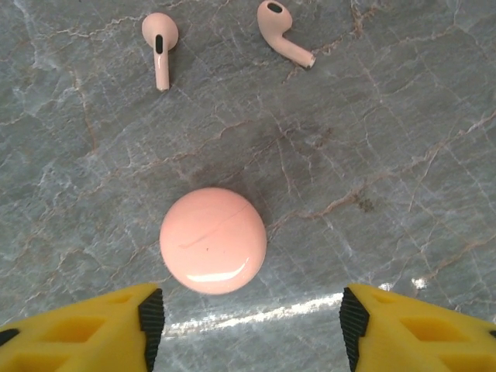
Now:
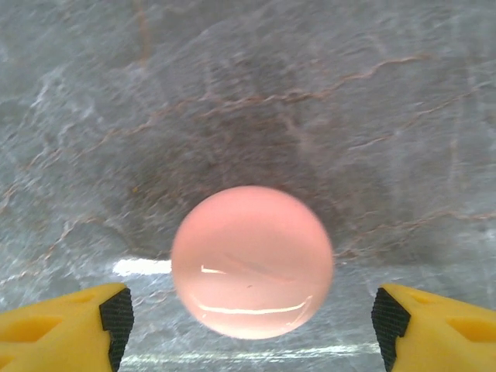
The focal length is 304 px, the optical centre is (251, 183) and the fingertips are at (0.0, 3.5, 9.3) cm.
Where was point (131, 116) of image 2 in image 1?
[91, 182]
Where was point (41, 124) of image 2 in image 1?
[43, 195]
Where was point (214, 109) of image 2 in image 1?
[136, 171]
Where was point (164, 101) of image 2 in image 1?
[108, 171]
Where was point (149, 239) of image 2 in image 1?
[111, 258]
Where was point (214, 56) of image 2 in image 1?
[131, 142]
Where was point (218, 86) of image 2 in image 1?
[136, 158]
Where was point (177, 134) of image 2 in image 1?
[118, 189]
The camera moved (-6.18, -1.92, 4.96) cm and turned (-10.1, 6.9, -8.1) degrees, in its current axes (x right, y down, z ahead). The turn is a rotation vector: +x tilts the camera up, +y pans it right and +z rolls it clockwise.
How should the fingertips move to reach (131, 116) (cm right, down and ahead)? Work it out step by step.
Match in image 1: (91, 182)
Lens distortion: small
Corrected for the turn = (91, 182) rotated by (10.1, -6.9, 8.1) degrees = (42, 98)
Disparity in x = 42 - 131 = -89 px
Pixels from centre = 42 - 251 = -209 px
Depth = (focal length * move right - pixels from centre * move ahead) / disparity = (304 * (-6.18) - (-209) * 4.96) / (-89) = (-1878.72 - (-1036.64)) / (-89) = -842.08 / (-89) = 9.5 cm
Right of the camera = (x - centre x) * depth / focal length = (131 - 251) * 9.5 / 304 = -3.8 cm
Down from the camera = (y - centre y) * depth / focal length = (116 - 183) * 9.5 / 304 = -2.1 cm
From the fingertips = (right, down, depth) - fingertips = (-3.8, -2.1, 9.5) - (0.0, 3.5, 9.3) = (-3.8, -5.6, 0.2) cm
Is that point where the fingertips would close? no
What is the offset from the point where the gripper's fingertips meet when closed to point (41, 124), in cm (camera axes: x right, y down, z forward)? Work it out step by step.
Match in image 1: (43, 195)
Lens distortion: small
Corrected for the turn = (43, 195) rotated by (10.1, -6.9, 8.1) degrees = (-16, 104)
Disparity in x = -16 - 41 = -57 px
Pixels from centre = -16 - 251 = -267 px
Depth = (focal length * move right - pixels from centre * move ahead) / disparity = (304 * (-6.18) - (-267) * 4.96) / (-57) = (-1878.72 - (-1324.32)) / (-57) = -554.4 / (-57) = 9.7 cm
Right of the camera = (x - centre x) * depth / focal length = (41 - 251) * 9.7 / 304 = -6.7 cm
Down from the camera = (y - centre y) * depth / focal length = (124 - 183) * 9.7 / 304 = -1.9 cm
From the fingertips = (right, down, depth) - fingertips = (-6.7, -1.9, 9.7) - (0.0, 3.5, 9.3) = (-6.7, -5.4, 0.4) cm
Is that point where the fingertips would close? no
